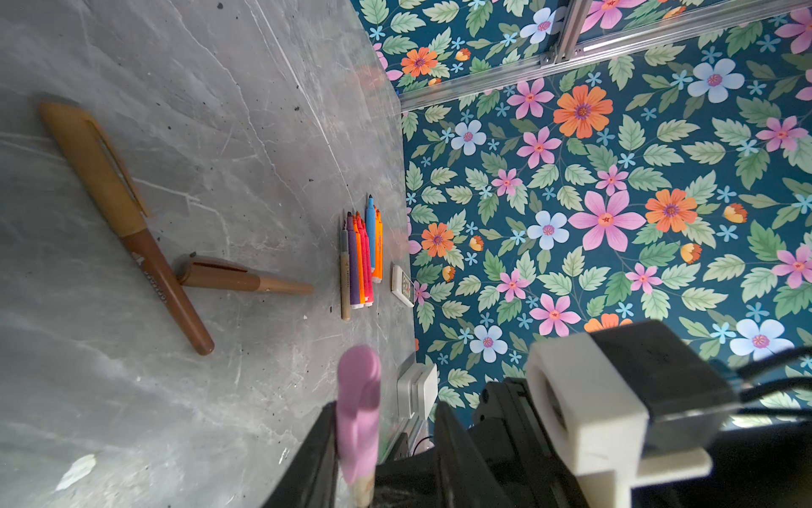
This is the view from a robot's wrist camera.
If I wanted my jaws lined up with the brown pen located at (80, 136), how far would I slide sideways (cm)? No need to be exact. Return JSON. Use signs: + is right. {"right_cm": -14}
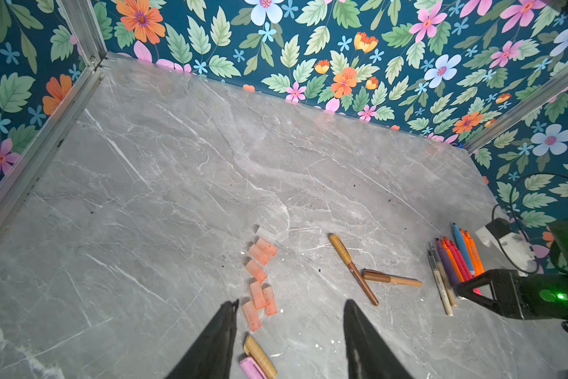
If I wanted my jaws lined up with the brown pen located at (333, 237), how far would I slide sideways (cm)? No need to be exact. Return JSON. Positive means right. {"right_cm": 9}
